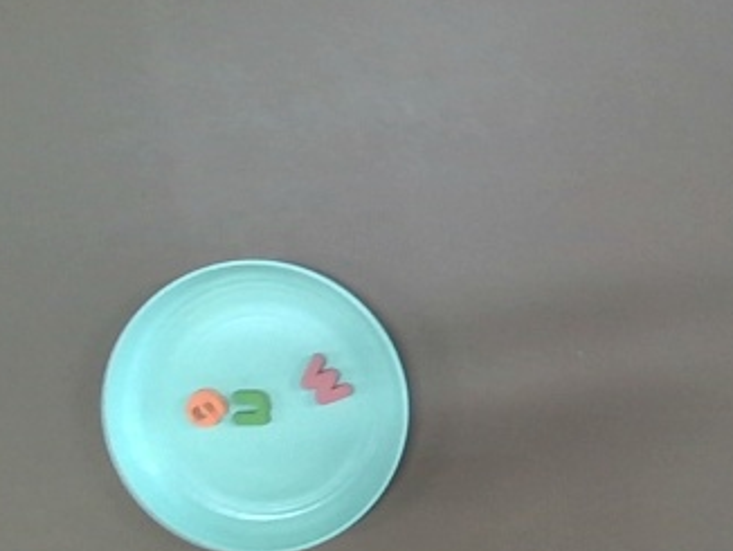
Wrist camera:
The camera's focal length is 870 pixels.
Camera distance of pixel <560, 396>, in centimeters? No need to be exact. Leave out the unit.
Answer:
58
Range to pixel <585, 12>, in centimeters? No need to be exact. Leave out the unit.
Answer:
55
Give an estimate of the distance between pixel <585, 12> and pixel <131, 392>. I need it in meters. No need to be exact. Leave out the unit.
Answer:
0.39
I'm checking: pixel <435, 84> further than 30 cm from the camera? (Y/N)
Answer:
Y.
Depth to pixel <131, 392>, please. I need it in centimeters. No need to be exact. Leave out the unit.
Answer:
59
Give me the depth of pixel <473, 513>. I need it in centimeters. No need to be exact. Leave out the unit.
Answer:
59
